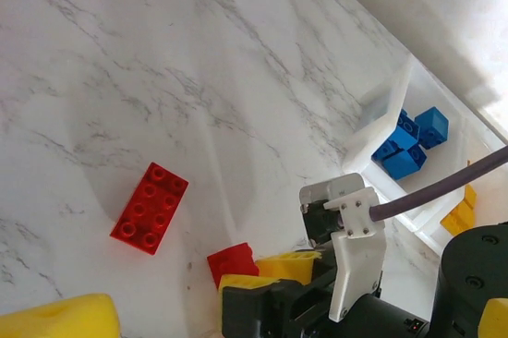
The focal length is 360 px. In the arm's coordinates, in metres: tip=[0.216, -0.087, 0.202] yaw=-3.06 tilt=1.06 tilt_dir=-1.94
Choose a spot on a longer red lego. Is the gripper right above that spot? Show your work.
Longer red lego: pixel (144, 221)
Spot straight below the gripper: (119, 331)
Error right in the image ≈ -0.001 m
Error up in the image ≈ 0.072 m
Image right, in the arm's axes = (cos(yaw), sin(yaw)) = (cos(-3.06), sin(-3.06)) = (-0.997, -0.082)
Image up, in the arm's axes = (-sin(yaw), cos(yaw)) = (0.082, -0.997)
Move = error right × image right + error up × image up = -0.001 × (-0.997, -0.082) + 0.072 × (0.082, -0.997) = (0.007, -0.072) m
Target = tip + move = (0.216, -0.087) + (0.007, -0.072) = (0.223, -0.159) m
Length of the move = √(0.007² + (-0.072)²) = 0.072 m
Lined up (within 0.02 m)? 0.072 ≥ 0.02, so no
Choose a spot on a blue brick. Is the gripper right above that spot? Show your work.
Blue brick: pixel (434, 124)
Spot straight below the gripper: (119, 331)
Error right in the image ≈ 0.307 m
Error up in the image ≈ 0.256 m
Image right, in the arm's axes = (cos(yaw), sin(yaw)) = (cos(-3.06), sin(-3.06)) = (-0.997, -0.082)
Image up, in the arm's axes = (-sin(yaw), cos(yaw)) = (0.082, -0.997)
Move = error right × image right + error up × image up = 0.307 × (-0.997, -0.082) + 0.256 × (0.082, -0.997) = (-0.285, -0.280) m
Target = tip + move = (0.216, -0.087) + (-0.285, -0.280) = (-0.069, -0.367) m
Length of the move = √((-0.285)² + (-0.280)²) = 0.400 m
Lined up (within 0.02 m)? 0.400 ≥ 0.02, so no
